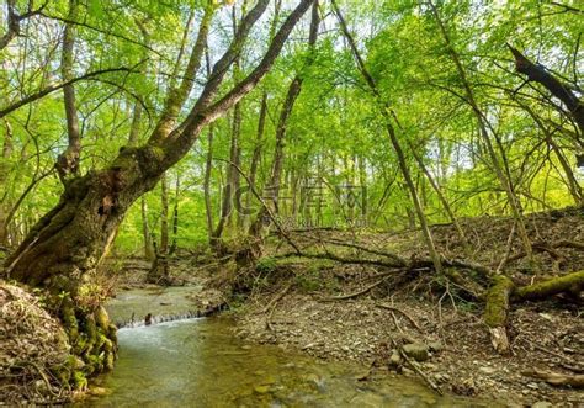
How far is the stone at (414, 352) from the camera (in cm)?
438.1
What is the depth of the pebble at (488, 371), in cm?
389.9
